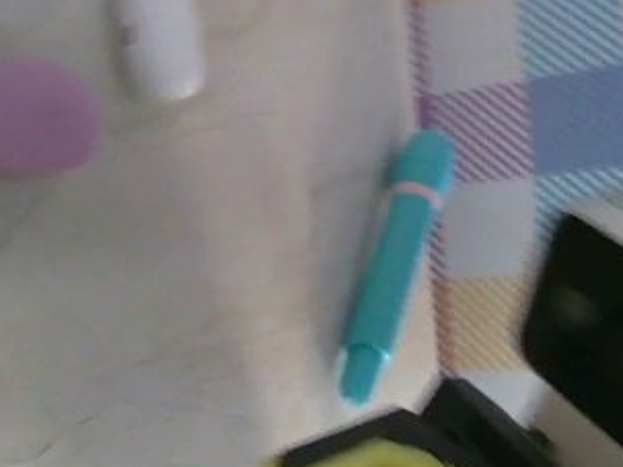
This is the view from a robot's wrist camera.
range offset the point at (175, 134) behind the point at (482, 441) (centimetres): 20.6
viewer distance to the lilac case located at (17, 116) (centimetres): 27.5
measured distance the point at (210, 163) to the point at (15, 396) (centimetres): 17.0
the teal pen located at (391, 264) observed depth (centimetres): 57.0
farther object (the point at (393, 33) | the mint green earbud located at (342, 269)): not in this picture
